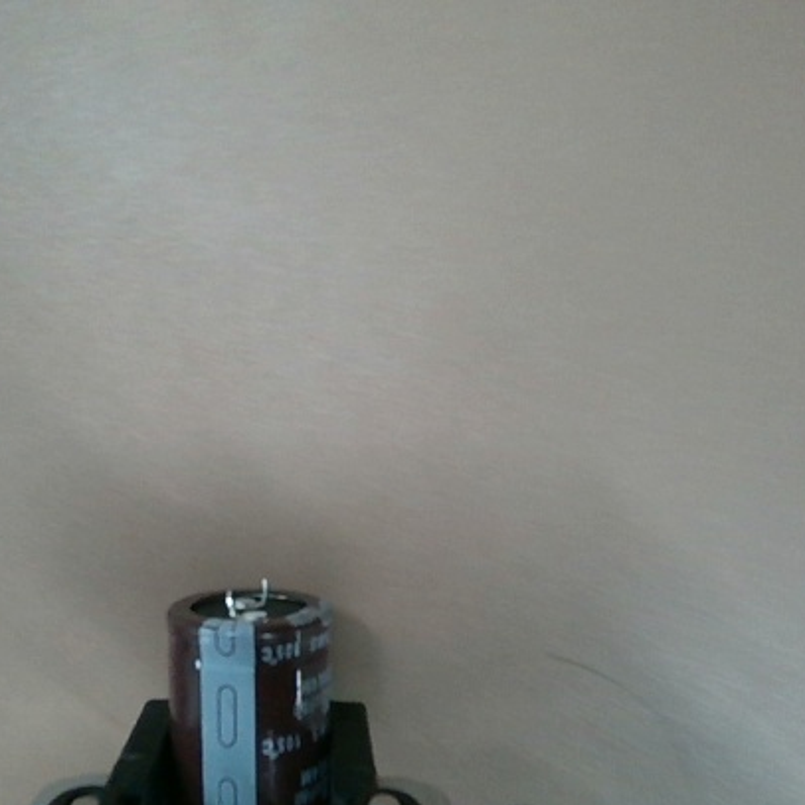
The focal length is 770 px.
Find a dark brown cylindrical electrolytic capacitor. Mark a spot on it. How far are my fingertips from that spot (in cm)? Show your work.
Where the fingertips would meet: pixel (252, 773), depth: about 16.4 cm
Dark brown cylindrical electrolytic capacitor: pixel (248, 651), depth: about 12.7 cm
Forward = object depth - fingertip depth = 12.7 - 16.4 = -3.7 cm
Right of the fingertips: about 0.2 cm
Down from the fingertips: about -3.4 cm
Distance = sqrt(forward^2 + right^2 + down^2) = sqrt((-3.7)^2 + 0.2^2 + (-3.4)^2) = 5.0 cm
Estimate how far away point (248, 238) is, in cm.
16.5
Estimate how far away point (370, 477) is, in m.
0.167
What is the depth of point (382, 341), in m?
0.165
